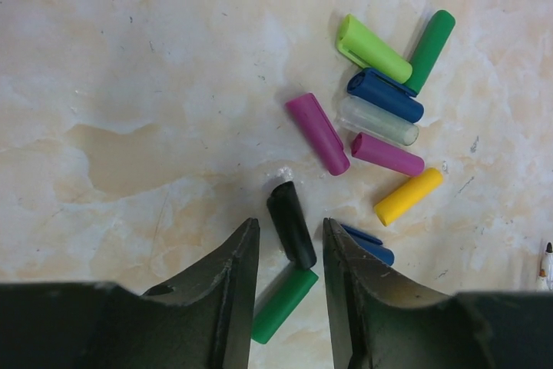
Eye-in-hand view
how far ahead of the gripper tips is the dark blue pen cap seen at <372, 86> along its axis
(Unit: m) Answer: 0.050 meters
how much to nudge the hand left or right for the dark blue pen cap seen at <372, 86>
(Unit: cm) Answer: right by 3.7 centimeters
